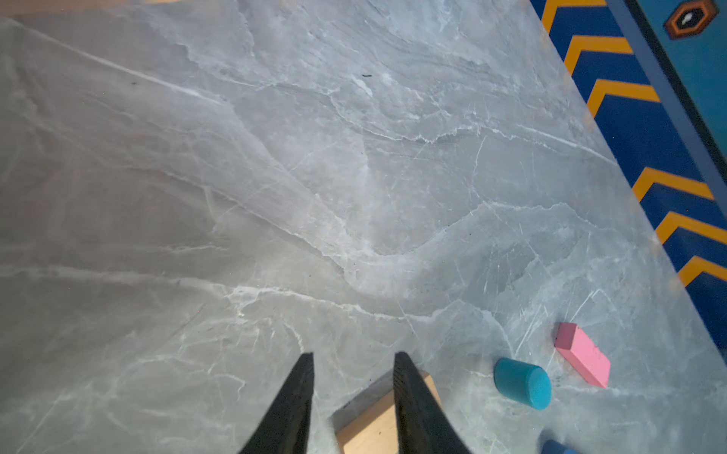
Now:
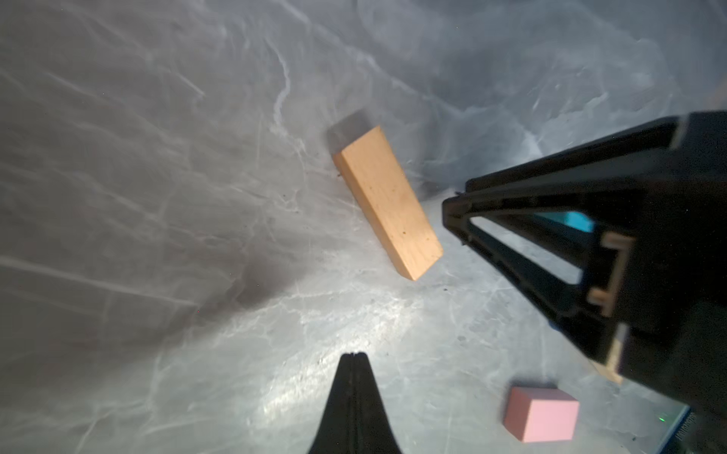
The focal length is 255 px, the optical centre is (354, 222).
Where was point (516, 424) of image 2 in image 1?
out of view
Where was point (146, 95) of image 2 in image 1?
[206, 400]
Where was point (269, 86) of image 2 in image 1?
[289, 357]
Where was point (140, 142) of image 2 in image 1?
[201, 438]
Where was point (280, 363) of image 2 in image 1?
out of view
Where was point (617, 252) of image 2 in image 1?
moved
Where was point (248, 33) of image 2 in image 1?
[273, 324]
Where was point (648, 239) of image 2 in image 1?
moved
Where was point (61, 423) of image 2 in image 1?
out of view
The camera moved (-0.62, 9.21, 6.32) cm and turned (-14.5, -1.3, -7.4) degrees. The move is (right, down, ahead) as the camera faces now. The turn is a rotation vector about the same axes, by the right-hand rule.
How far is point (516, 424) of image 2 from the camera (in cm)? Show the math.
Match in image 1: out of view, so can't triangulate
Estimated depth ≈ 18.5 cm
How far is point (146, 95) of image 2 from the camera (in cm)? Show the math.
Match in image 1: (206, 400)
Lens distortion: small, but non-square pixels can throw off triangulation
Estimated depth ≈ 10.3 cm
